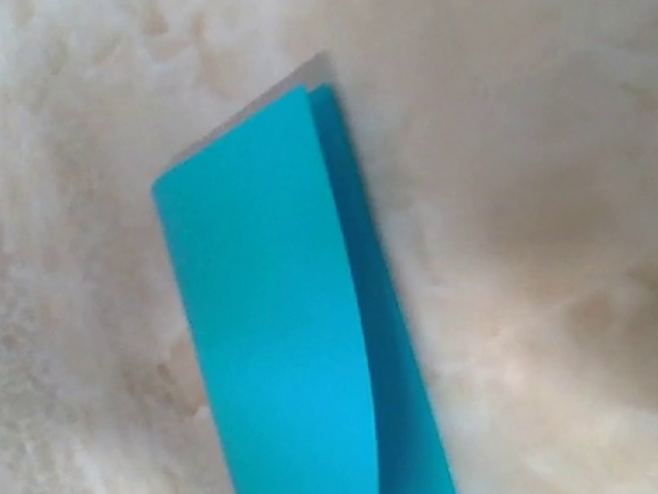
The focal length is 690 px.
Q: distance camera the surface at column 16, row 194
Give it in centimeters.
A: 32.1 cm
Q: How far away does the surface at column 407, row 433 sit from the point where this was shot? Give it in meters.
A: 0.139 m
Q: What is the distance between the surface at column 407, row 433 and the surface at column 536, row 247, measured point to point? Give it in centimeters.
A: 5.1 cm
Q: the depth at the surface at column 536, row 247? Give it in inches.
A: 4.3 in
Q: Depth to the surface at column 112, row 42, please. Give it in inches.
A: 8.2 in
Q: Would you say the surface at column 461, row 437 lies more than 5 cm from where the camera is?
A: yep
